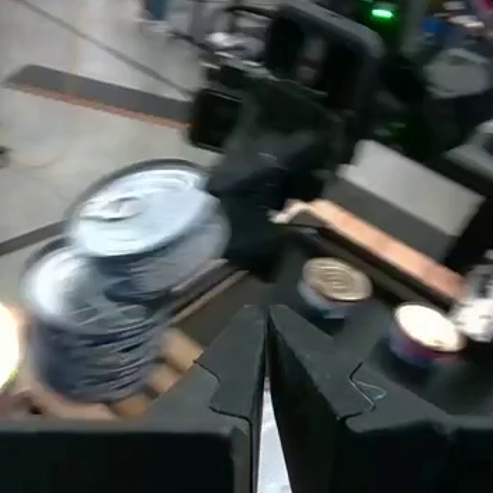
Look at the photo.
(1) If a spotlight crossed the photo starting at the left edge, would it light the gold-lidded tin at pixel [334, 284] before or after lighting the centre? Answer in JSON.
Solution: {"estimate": "after"}
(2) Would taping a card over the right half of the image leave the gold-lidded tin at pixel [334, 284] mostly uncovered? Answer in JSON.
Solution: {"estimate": "no"}
